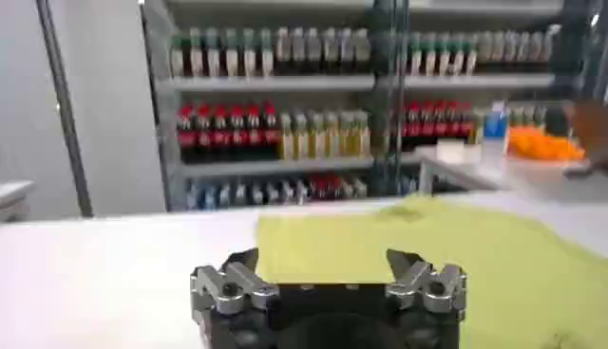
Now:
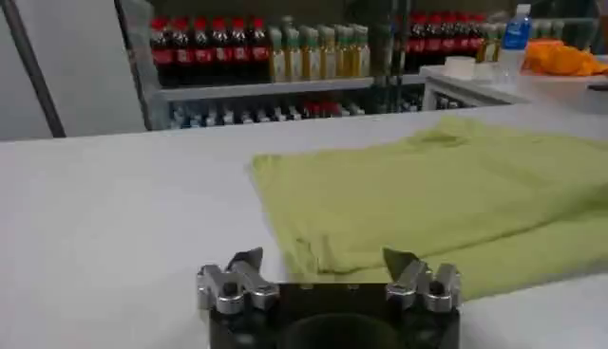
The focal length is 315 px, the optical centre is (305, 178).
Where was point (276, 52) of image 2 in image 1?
[286, 135]
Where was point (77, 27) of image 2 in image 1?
[115, 111]
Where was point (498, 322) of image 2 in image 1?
out of view
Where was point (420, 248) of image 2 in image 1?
hidden
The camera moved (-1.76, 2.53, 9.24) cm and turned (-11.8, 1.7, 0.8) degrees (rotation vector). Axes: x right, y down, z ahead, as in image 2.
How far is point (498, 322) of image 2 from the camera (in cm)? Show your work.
In image 1: out of view, so can't triangulate
Depth by eye ≈ 21.4 cm
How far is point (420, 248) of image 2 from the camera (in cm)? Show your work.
In image 1: hidden, so can't triangulate
Depth by eye ≈ 28.1 cm
